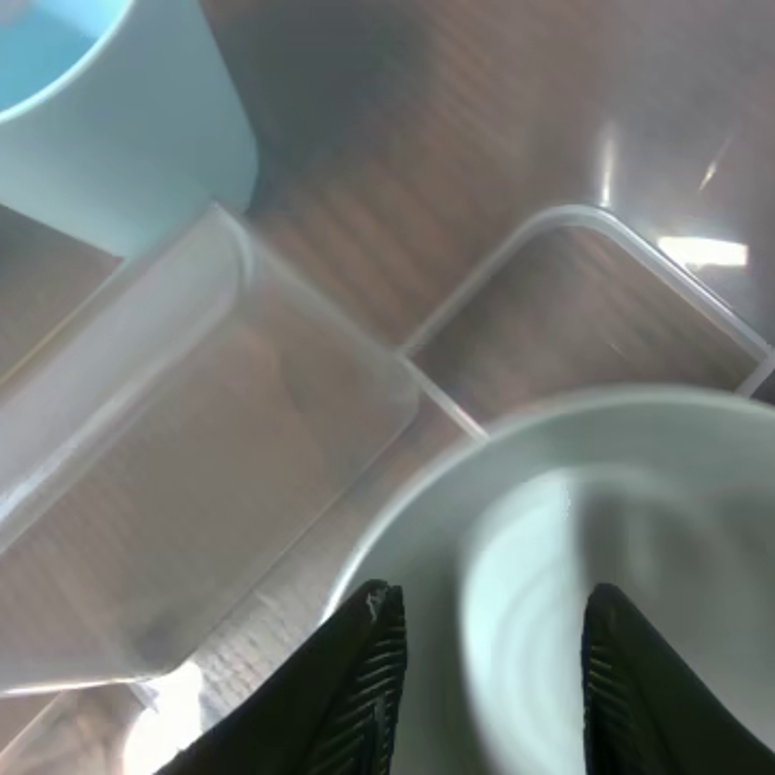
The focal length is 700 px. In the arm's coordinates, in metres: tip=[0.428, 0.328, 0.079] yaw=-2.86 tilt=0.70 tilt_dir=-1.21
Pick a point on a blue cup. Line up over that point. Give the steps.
Blue cup: pixel (67, 106)
Spot straight below the gripper: (505, 615)
Error right in the picture ≈ -0.074 m
Error up in the picture ≈ 0.088 m
Picture right, in the arm's axes = (cos(yaw), sin(yaw)) = (cos(-2.86), sin(-2.86)) = (-0.961, -0.278)
Picture up, in the arm's axes = (-sin(yaw), cos(yaw)) = (0.278, -0.961)
Move = error right × picture right + error up × picture up = -0.074 × (-0.961, -0.278) + 0.088 × (0.278, -0.961) = (0.096, -0.064) m
Goal = tip + move = (0.428, 0.328) + (0.096, -0.064) = (0.524, 0.264) m
Distance to move = √(0.096² + (-0.064)²) = 0.115 m
Lined up before moving (within 0.02 m)? 0.115 ≥ 0.02, so no
